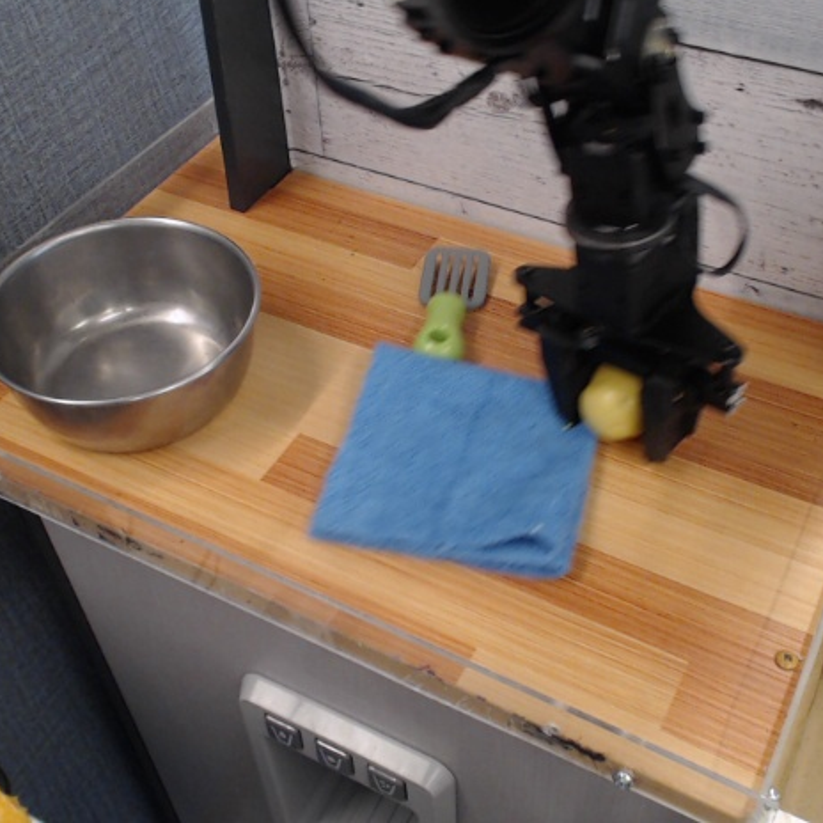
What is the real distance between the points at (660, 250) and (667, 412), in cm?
6.4
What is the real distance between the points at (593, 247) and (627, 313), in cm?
3.5
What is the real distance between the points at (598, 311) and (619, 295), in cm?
1.6
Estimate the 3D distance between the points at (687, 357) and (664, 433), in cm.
3.5
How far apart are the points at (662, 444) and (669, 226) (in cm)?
9.6
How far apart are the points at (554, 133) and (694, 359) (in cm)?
9.9
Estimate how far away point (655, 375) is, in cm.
41.9
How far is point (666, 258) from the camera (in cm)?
40.3
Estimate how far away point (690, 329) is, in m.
0.41
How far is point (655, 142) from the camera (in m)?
0.37
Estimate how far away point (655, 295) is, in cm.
40.9
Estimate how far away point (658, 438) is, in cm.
43.5
